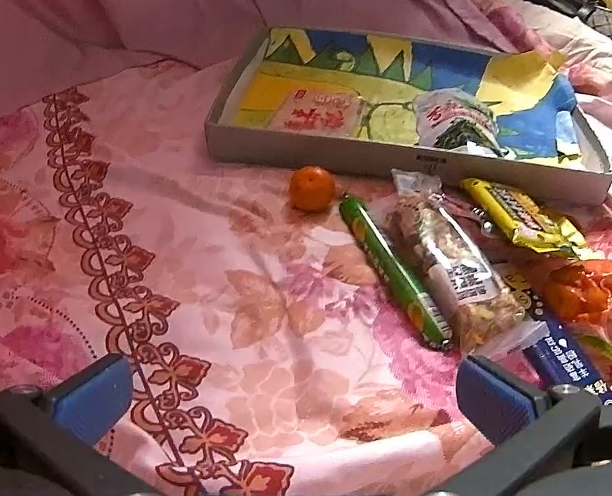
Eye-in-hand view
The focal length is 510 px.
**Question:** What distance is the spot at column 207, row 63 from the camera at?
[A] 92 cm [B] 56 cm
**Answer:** B

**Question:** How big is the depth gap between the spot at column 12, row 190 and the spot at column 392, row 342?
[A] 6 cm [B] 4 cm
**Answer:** A

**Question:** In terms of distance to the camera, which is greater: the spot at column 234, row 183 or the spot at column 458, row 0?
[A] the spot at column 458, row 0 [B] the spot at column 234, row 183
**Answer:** A

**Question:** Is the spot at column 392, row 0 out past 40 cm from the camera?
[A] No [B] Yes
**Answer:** B

